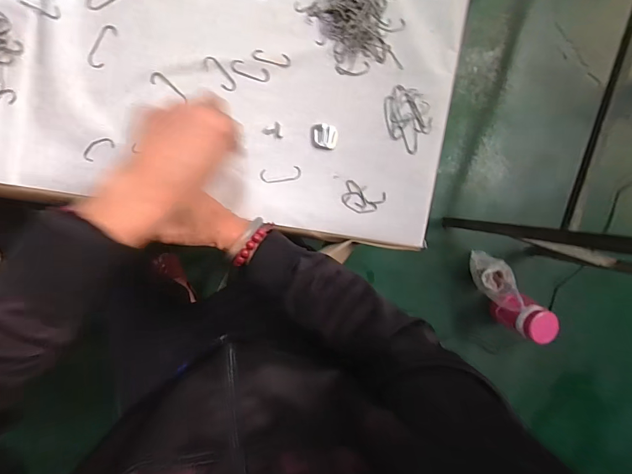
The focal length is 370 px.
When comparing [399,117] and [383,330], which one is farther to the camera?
[399,117]

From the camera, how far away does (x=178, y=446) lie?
24.5cm

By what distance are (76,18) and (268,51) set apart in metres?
0.201

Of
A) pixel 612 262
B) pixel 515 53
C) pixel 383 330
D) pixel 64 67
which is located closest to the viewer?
pixel 383 330

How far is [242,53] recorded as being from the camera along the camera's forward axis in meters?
0.418

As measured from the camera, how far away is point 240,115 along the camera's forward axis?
0.425 metres

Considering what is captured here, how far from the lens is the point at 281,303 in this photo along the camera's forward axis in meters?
0.389

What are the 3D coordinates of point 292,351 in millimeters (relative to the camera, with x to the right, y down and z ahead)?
(-25, 121, 395)

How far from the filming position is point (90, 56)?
15.61 inches

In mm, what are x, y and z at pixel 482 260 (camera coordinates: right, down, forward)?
(568, 80, 1277)

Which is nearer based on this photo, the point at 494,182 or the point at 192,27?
the point at 192,27

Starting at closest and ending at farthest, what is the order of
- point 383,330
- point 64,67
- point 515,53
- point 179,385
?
1. point 179,385
2. point 383,330
3. point 64,67
4. point 515,53

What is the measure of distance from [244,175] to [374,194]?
158 millimetres

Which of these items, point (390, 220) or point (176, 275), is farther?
point (176, 275)

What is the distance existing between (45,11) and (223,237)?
29.7 cm

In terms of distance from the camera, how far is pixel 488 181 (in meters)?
1.328

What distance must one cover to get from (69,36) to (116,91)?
0.070 m

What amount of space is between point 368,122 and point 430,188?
11.3 centimetres

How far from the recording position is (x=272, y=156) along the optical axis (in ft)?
1.431

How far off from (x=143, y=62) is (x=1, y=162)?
181mm

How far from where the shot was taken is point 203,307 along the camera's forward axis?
3.776ft

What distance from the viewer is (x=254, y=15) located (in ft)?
1.367

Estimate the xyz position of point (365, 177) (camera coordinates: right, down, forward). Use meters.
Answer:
(0.061, -0.073, 0.455)
